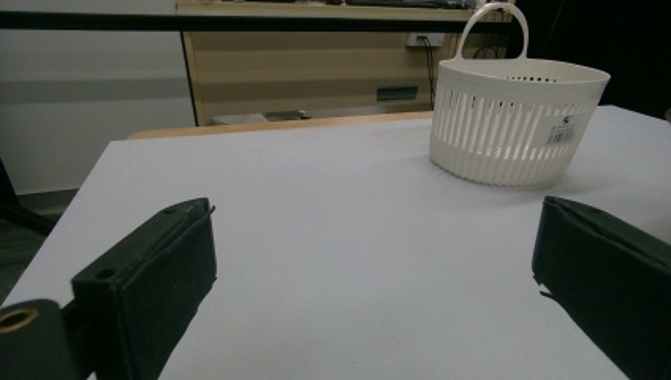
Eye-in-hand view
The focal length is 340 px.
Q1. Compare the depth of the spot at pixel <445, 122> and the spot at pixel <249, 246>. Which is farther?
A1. The spot at pixel <445, 122>.

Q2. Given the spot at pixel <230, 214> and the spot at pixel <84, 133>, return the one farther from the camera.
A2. The spot at pixel <84, 133>.

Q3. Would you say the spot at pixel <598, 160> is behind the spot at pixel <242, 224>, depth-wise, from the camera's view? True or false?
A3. True.

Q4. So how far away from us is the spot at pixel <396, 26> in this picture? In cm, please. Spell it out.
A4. One hundred fifteen centimetres.

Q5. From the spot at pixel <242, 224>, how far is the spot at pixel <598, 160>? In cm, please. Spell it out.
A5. Forty-one centimetres.

